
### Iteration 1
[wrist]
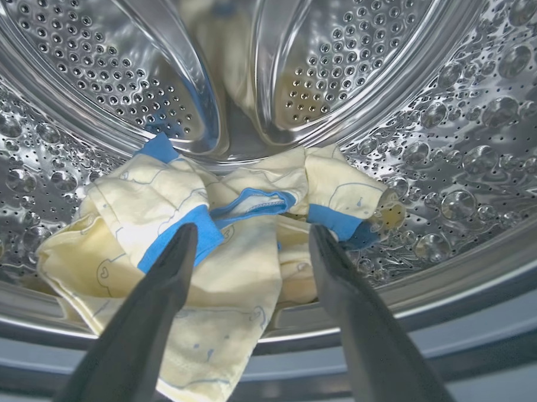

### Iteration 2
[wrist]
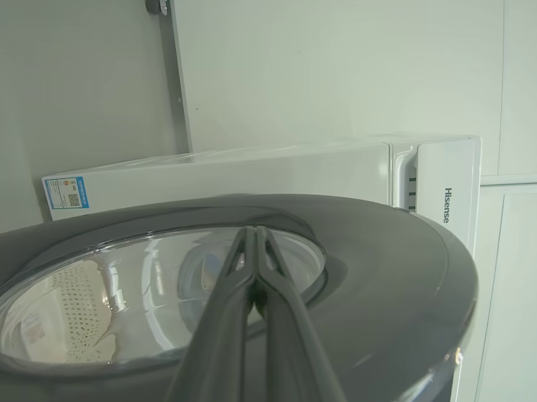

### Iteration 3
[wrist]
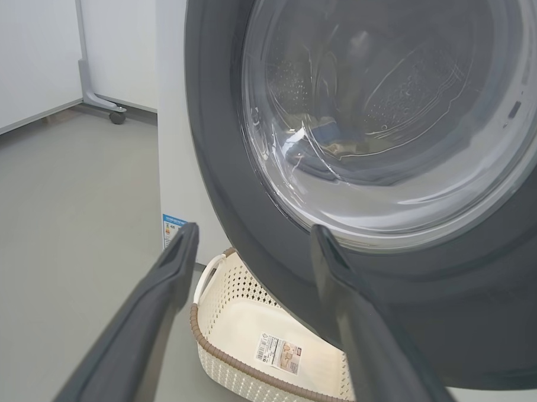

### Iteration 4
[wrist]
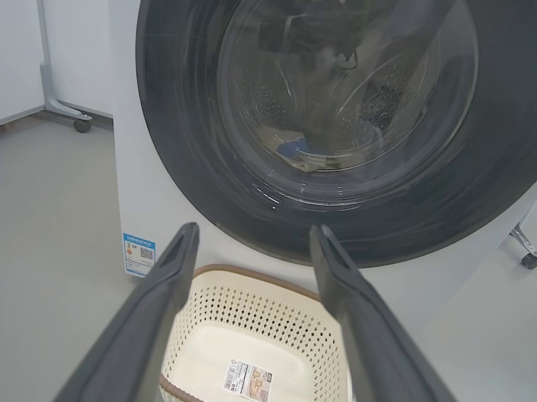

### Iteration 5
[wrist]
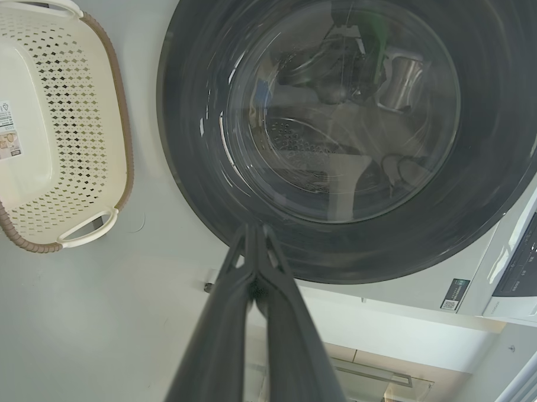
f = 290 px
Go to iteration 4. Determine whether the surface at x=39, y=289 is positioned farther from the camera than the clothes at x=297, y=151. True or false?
True.
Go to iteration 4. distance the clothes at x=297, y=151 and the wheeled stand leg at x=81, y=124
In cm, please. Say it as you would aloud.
One hundred two centimetres.
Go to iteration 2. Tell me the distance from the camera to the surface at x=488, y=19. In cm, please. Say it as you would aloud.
Eighty-two centimetres.
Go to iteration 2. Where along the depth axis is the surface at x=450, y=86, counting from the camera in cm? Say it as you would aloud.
Eighty-eight centimetres.
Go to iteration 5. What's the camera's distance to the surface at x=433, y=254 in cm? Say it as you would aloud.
Forty centimetres.
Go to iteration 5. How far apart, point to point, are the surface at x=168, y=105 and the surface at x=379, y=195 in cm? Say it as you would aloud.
Thirty-two centimetres.
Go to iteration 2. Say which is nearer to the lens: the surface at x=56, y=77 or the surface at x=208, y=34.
The surface at x=56, y=77.
